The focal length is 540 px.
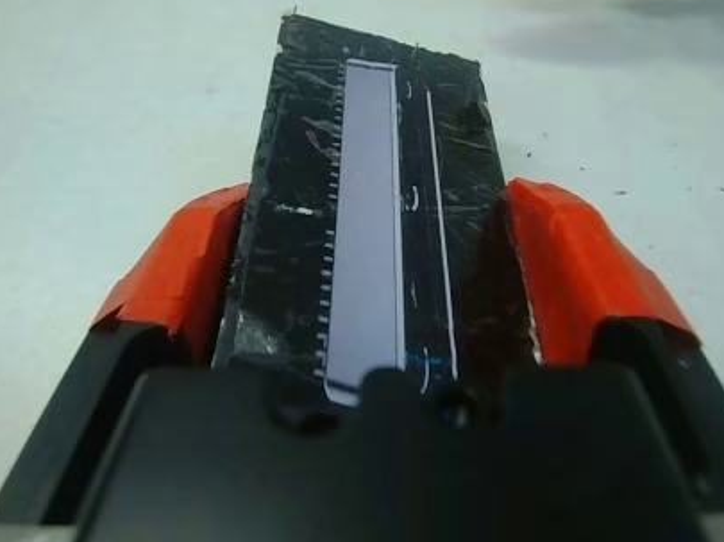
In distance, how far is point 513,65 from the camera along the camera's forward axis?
0.216m

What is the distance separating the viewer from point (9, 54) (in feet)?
0.668

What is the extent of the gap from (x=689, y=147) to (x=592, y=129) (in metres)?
0.036

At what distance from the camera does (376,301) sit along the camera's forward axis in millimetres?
101

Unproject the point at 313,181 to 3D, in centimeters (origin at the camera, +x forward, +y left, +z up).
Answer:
(11.6, 1.0, 1.9)

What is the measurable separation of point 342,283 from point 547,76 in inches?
6.28

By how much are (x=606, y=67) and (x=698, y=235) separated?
92 mm

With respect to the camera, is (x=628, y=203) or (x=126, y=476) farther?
(x=628, y=203)

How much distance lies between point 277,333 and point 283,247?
0.019 metres

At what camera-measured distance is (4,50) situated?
0.204 m

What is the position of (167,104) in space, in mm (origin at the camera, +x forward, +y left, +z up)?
(192, 69, 59)

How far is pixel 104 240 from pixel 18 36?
11.6 centimetres

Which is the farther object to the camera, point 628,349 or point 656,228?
point 656,228

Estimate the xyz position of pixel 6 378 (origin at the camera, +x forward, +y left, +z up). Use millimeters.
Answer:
(131, 83, -25)

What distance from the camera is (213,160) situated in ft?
0.578

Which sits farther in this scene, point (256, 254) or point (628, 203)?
point (628, 203)

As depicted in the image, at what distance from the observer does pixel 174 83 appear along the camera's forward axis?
0.199 m

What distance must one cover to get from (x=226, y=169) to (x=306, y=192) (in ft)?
0.227

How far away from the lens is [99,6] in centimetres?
22.6

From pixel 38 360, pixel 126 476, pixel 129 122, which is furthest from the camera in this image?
pixel 129 122

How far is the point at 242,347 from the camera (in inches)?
3.60

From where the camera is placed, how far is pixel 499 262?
0.369ft

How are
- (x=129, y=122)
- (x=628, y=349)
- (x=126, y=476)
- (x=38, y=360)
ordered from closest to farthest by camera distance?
(x=126, y=476) < (x=628, y=349) < (x=38, y=360) < (x=129, y=122)
